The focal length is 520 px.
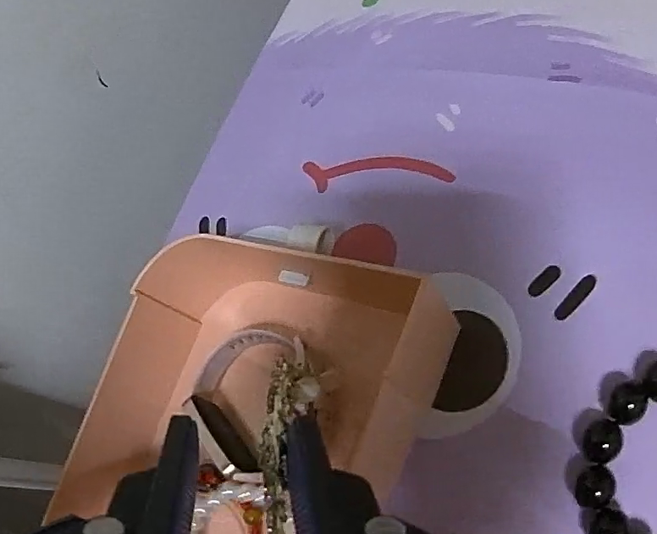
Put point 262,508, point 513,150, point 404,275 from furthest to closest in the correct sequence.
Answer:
point 513,150 > point 262,508 > point 404,275

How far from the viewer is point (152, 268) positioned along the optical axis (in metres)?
0.222

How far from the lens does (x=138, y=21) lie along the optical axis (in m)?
0.737

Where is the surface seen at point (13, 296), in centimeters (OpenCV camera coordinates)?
(-47.2, 4.0, 67.9)

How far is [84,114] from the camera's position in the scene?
0.708 meters

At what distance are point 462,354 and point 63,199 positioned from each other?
0.705 meters

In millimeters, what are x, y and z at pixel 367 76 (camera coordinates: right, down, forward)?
(24, -107, 281)

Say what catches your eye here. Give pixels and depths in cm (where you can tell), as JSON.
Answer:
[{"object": "gold tiara comb", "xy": [278, 416]}, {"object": "peach tray", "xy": [153, 357], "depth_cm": 23.3}]

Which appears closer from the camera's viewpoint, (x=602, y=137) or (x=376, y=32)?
(x=602, y=137)

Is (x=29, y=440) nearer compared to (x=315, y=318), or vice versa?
(x=315, y=318)

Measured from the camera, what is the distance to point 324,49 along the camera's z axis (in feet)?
1.014

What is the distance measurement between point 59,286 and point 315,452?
76.6 centimetres

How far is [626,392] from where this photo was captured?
5.87 inches

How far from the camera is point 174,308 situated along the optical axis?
0.238m

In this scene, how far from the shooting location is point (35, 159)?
66.3 centimetres

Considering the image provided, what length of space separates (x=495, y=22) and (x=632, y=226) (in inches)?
5.51

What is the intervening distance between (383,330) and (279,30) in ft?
0.787

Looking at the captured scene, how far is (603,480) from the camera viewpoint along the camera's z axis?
14.1 centimetres
